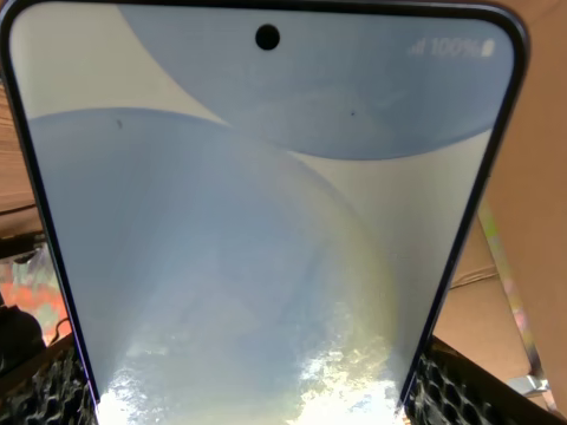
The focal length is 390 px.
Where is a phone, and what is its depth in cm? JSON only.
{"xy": [260, 136], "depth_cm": 6.0}
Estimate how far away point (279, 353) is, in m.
0.083
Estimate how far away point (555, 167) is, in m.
0.537
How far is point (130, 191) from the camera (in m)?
0.064
